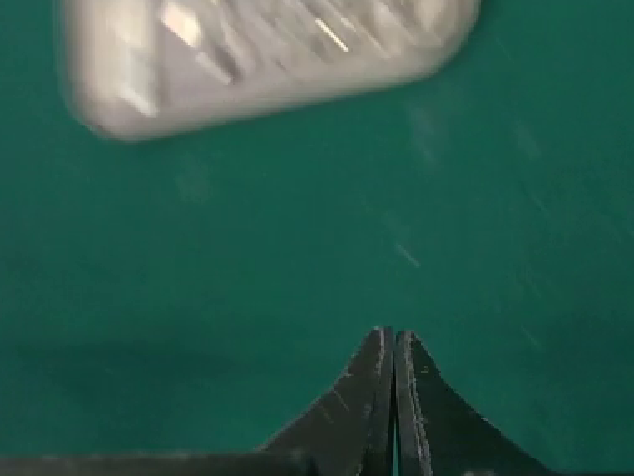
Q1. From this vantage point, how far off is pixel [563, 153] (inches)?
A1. 9.1

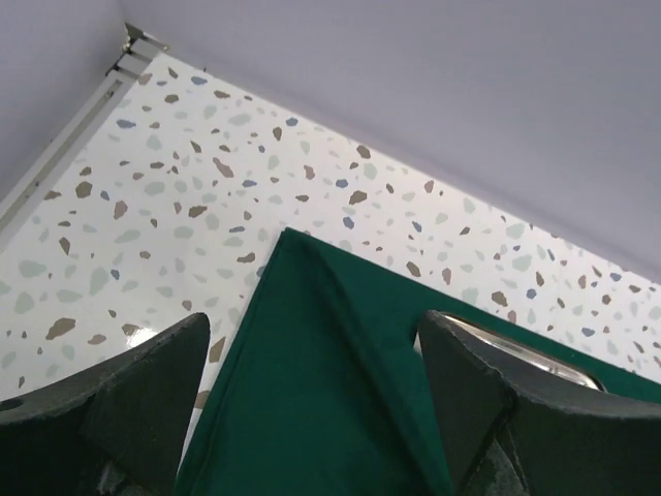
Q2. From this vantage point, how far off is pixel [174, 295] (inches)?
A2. 15.3

